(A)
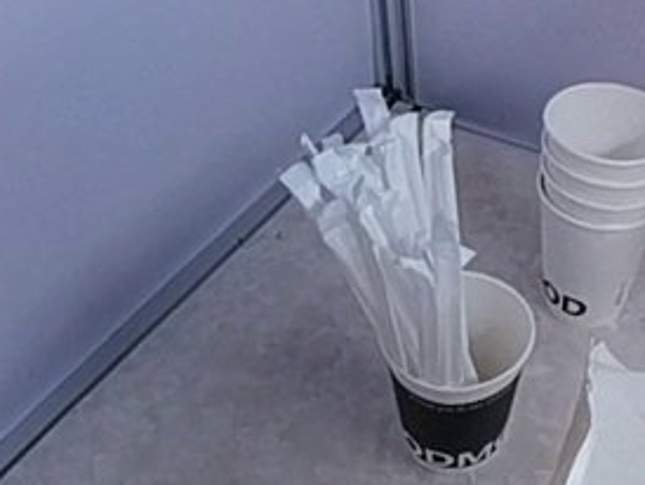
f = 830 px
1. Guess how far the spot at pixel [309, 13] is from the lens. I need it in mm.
Somewhere near 729 millimetres.
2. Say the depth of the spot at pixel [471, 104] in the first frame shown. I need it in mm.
The depth is 859 millimetres.
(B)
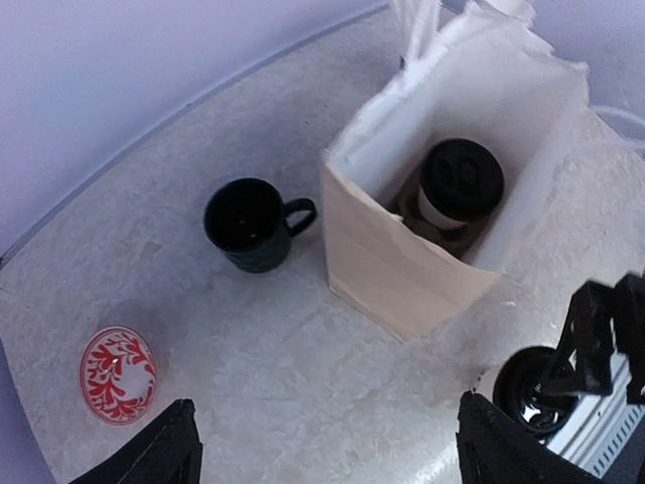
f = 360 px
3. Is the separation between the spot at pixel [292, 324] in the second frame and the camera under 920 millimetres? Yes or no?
yes
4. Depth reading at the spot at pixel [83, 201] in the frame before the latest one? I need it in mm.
The spot at pixel [83, 201] in the frame before the latest one sits about 577 millimetres away.
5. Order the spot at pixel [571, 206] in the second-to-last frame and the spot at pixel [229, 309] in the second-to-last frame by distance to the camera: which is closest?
That's the spot at pixel [571, 206] in the second-to-last frame.
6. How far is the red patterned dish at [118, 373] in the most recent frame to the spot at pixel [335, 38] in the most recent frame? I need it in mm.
Around 666 millimetres, point to point.
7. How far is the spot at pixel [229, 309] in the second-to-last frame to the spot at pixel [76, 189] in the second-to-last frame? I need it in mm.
The distance is about 153 millimetres.
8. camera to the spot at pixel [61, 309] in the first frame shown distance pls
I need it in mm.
592 millimetres or so.
